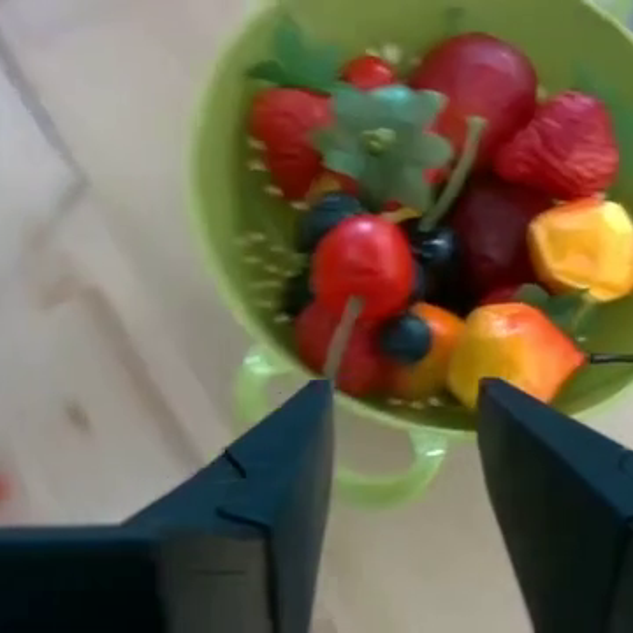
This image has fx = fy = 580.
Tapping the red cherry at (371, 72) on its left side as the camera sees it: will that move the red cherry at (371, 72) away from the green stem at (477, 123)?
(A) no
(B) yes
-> A
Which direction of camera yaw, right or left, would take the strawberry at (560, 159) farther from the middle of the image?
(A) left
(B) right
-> A
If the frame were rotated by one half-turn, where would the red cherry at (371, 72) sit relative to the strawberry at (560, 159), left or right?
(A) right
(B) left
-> A
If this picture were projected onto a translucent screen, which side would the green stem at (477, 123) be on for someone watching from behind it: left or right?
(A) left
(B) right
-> A
